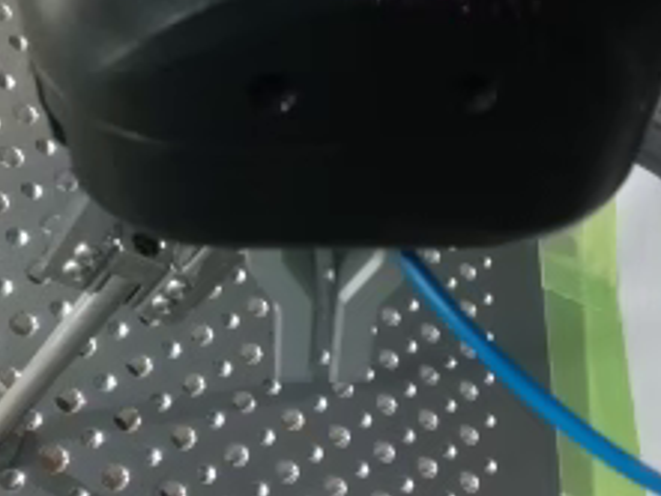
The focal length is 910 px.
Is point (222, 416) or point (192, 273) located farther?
point (222, 416)

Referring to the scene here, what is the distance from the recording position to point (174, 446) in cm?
29.0

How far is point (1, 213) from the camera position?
0.296m

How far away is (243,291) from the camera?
13.27 inches

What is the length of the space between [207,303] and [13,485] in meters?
0.098

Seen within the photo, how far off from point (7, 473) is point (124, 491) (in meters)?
0.037

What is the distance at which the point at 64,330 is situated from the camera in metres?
0.198

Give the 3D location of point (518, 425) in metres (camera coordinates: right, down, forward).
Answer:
(0.078, 0.074, 0.383)

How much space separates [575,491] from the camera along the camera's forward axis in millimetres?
382

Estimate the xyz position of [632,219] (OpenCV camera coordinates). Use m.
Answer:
(0.157, -0.014, 0.494)

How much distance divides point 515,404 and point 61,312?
19.8cm

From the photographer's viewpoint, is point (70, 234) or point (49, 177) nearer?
point (70, 234)

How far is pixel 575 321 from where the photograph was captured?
43.5 centimetres

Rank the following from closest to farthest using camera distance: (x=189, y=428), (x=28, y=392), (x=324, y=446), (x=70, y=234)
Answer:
(x=70, y=234)
(x=28, y=392)
(x=189, y=428)
(x=324, y=446)

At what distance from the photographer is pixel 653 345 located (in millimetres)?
459

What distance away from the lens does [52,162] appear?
12.47 inches

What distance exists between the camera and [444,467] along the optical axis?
1.149 ft

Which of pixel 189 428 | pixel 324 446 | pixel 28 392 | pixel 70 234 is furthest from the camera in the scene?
pixel 324 446

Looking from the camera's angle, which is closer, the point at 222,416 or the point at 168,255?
the point at 168,255

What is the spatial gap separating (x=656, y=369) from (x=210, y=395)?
0.804 ft

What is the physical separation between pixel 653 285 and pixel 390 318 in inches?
7.02

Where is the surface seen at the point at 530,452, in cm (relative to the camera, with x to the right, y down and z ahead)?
(8.3, 8.5, 37.9)

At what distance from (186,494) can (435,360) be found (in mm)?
131
